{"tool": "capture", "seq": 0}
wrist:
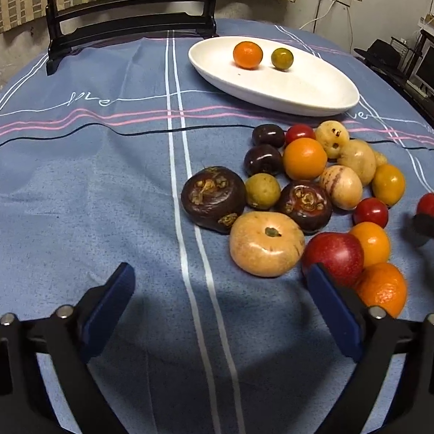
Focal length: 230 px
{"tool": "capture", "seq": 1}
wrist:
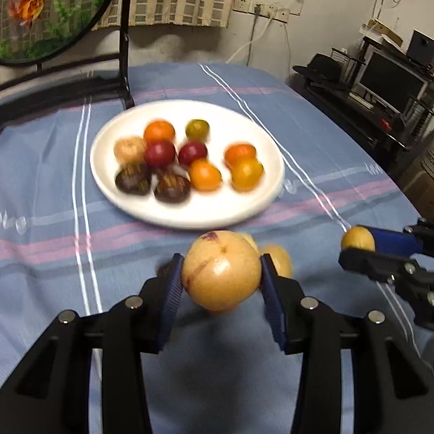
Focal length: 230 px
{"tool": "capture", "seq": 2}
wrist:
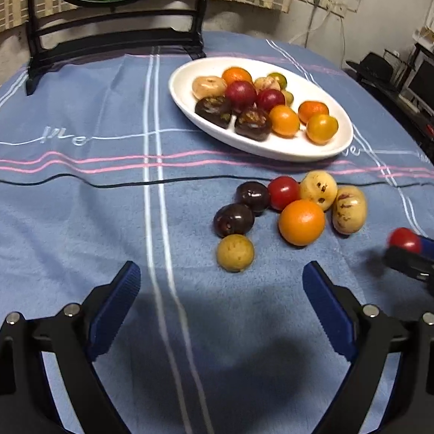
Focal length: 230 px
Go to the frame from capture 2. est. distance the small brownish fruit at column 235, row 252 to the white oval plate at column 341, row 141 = 8.0 in
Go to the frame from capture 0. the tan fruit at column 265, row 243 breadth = 1.8 in
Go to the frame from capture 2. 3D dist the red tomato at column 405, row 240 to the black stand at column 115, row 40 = 20.9 in
